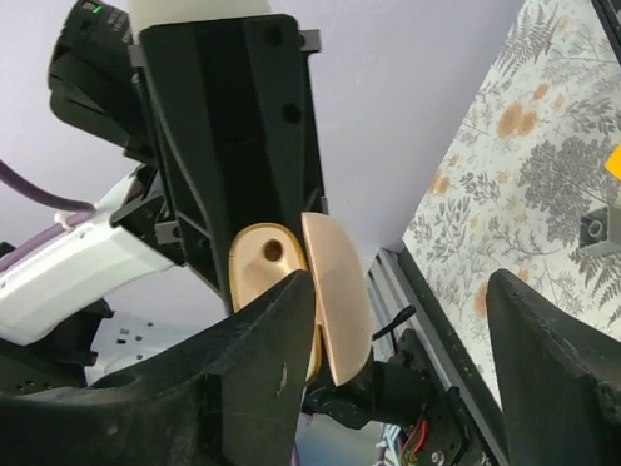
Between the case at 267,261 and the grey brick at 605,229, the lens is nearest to the case.
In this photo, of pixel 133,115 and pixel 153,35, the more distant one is pixel 133,115.
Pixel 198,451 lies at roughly 2.8 in from the camera.
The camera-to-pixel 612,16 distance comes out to 17.9 in.
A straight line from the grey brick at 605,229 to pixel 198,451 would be 15.9 in long.
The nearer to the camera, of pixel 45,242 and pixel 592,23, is pixel 45,242.
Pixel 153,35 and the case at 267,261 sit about 4.2 in from each other.
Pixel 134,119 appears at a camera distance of 12.6 in.
